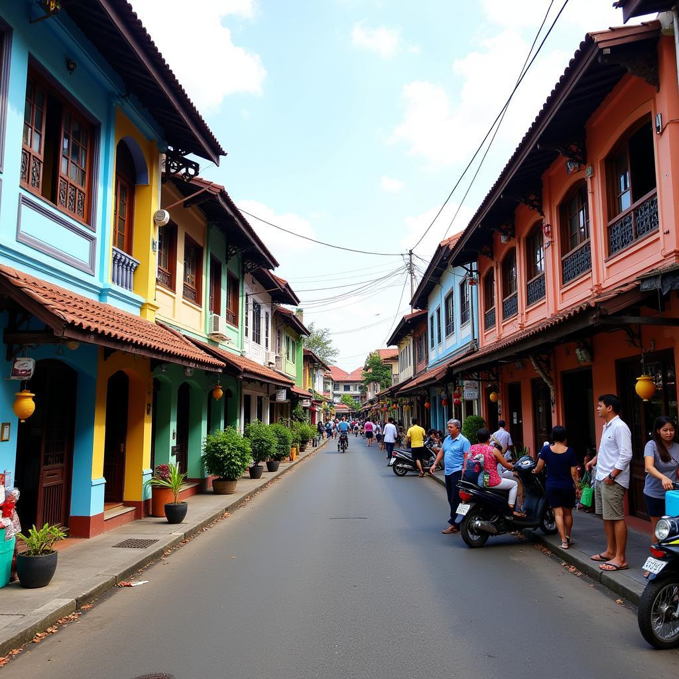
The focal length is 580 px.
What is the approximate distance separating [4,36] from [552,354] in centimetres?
1105

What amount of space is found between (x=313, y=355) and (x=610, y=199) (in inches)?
1423

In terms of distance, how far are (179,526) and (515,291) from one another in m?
10.6

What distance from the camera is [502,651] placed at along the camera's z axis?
4500 millimetres

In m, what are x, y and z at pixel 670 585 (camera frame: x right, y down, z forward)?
(2.63, 1.95, 4.58)

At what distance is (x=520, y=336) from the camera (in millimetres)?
10500

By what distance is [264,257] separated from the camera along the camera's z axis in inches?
776

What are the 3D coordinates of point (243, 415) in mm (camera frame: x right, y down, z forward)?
(-3278, 2580, 19594)

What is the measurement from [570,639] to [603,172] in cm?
801

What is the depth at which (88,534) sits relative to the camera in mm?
8617

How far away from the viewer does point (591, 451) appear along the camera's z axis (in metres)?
10.9

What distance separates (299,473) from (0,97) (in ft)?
52.5

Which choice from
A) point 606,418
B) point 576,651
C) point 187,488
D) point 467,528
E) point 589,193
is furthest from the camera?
point 187,488

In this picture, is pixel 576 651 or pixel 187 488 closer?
pixel 576 651

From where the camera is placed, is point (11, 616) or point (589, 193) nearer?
point (11, 616)

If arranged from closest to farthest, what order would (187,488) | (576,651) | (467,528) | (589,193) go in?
(576,651) → (467,528) → (589,193) → (187,488)

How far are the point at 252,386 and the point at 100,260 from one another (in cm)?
1186

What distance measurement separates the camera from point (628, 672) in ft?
13.6

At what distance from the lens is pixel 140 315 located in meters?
10.9

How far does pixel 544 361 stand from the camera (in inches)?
496

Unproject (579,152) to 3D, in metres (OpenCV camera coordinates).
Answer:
(4.37, -3.41, 10.48)

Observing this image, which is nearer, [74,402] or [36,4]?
[36,4]

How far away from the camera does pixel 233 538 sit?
919 cm
